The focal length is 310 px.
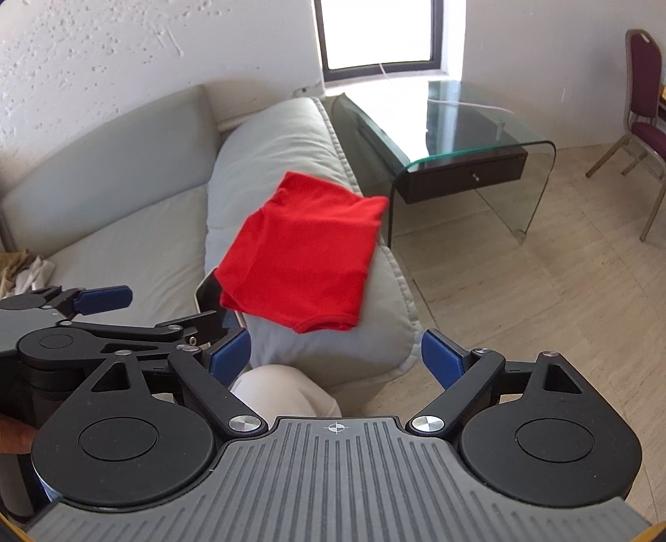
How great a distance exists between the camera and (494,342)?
78.6 centimetres

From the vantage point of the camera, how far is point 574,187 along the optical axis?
44.49 inches

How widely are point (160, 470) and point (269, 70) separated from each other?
0.926 meters

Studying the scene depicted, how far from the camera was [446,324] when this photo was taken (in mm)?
838

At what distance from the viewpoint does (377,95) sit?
85.7 centimetres

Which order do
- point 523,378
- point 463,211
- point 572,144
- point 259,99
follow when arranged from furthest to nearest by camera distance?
point 572,144 → point 463,211 → point 259,99 → point 523,378

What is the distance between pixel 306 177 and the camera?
0.525 metres

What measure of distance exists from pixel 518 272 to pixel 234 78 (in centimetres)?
105.8

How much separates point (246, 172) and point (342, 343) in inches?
16.23

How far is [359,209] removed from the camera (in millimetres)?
480

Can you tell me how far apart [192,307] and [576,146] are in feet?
6.352

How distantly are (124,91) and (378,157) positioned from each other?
0.751m

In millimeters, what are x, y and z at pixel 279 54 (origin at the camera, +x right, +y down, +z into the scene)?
(-170, -585, 709)

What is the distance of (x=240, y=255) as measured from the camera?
0.449 meters

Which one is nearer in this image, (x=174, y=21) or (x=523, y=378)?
(x=523, y=378)

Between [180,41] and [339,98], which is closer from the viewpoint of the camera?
[180,41]

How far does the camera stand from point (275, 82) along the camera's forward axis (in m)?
0.773

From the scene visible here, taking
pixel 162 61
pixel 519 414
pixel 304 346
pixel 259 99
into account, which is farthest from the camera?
pixel 259 99

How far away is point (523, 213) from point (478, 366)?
3.500 ft

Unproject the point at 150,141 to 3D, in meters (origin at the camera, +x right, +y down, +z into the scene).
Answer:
(-0.495, -0.324, 0.656)

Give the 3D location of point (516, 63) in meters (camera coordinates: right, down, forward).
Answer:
(0.660, -0.755, 0.844)

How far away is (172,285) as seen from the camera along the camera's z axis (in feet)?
1.791

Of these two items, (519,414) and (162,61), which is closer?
(519,414)
